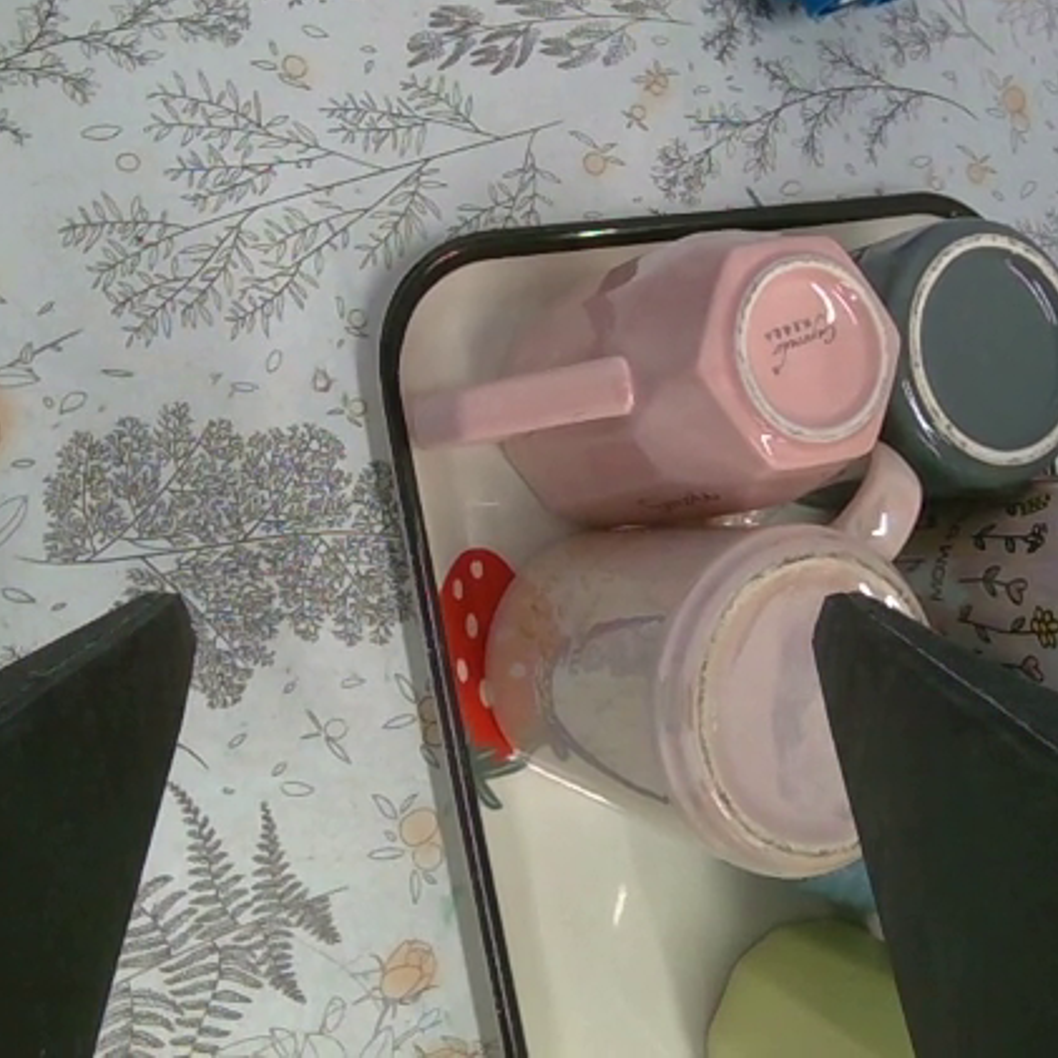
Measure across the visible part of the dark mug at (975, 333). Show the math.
Actual size ≈ 8.2 cm
Opposite edges: (958, 219), (999, 487)
Size in the image = √((999 - 958)² + (487 - 219)²) = 271 px
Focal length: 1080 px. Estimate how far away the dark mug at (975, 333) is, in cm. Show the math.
Distance = focal length × actual size / size in the image = 1080 × 8.2 / 271 = 32.7 cm
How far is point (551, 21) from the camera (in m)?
0.380
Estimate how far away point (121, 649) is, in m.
0.121
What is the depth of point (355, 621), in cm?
33.8
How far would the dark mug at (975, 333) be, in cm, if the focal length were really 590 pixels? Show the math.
Distance = focal length × actual size / size in the image = 590 × 8.2 / 271 = 17.9 cm
